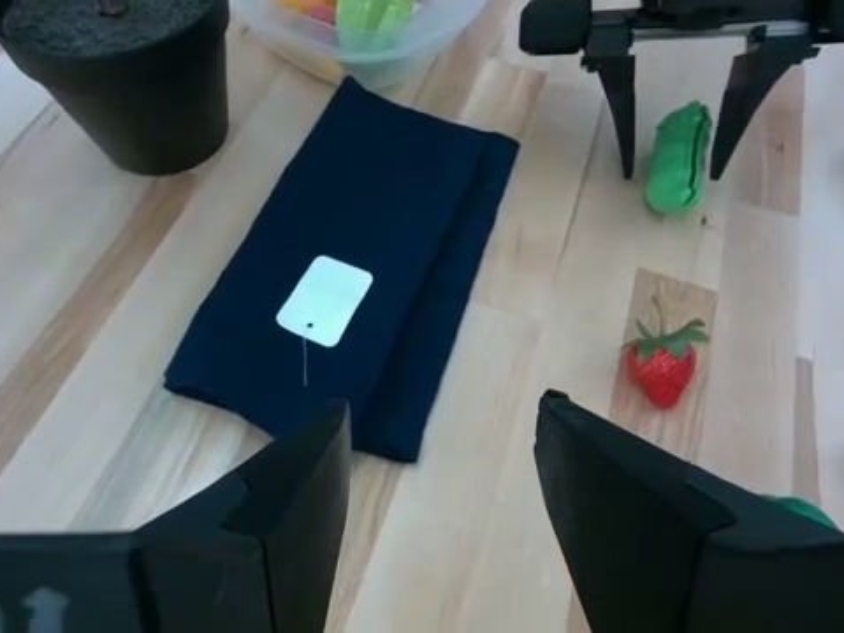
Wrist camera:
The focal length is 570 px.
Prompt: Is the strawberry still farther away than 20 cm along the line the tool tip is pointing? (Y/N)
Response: N

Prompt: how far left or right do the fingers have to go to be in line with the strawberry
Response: right by 12.0 cm

